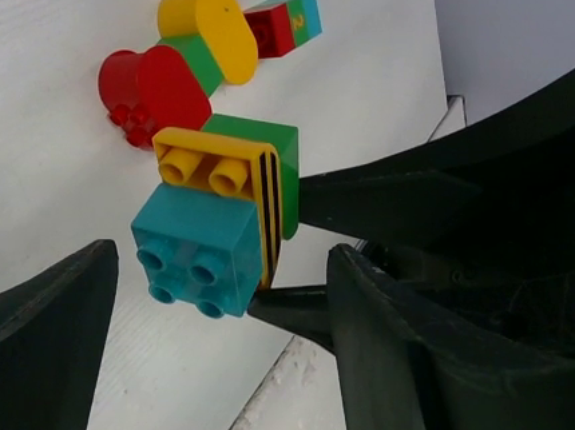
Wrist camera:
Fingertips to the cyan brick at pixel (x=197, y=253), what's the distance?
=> The fingertips are 11 mm from the cyan brick at pixel (x=197, y=253).
